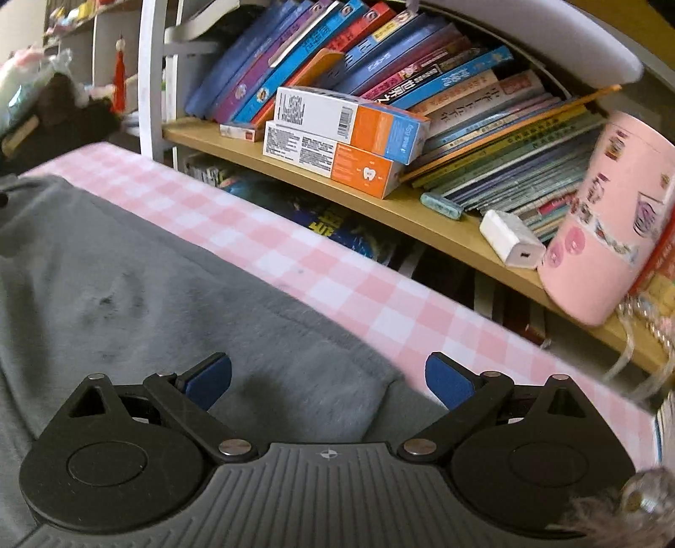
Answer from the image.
Q1. Please tell me the depth of the spot at 314,264 as seen from the camera.
A1. 0.251 m.

Q2. Does the spot at 118,135 appear closer to the camera than the spot at 156,107 in this picture?
A2. No.

Q3. What depth does the camera see the spot at 363,153 at?
A3. 0.258 m.

Q4. Which is at less depth: the spot at 317,273 or the spot at 272,291?
A4. The spot at 272,291.

Q5. Distance of the spot at 118,135 relative to the spot at 314,264?
A5. 0.538 m.

Q6. depth from camera for the spot at 431,481
A6. 0.046 m.

Q7. Compute the norm of the vector from the spot at 317,273 to the spot at 156,107.
A7. 0.335 m.

Q8. How far are the spot at 431,481 and the spot at 272,291 from each other?
A8. 0.170 m.

